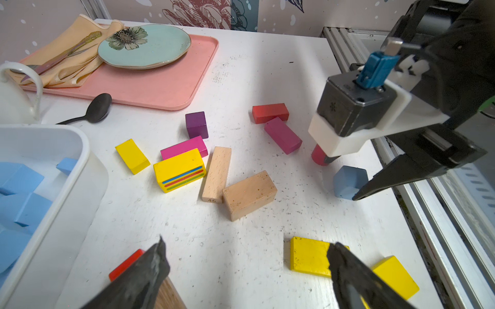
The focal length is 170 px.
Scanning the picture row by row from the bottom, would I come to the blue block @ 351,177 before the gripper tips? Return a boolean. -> false
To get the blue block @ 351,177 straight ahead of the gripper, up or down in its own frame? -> down
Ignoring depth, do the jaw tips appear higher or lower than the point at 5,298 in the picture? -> higher
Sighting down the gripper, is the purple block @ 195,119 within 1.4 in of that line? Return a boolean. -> false
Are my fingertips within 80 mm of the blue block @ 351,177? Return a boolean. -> false
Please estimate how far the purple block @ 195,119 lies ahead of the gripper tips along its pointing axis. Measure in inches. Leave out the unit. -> 7.6
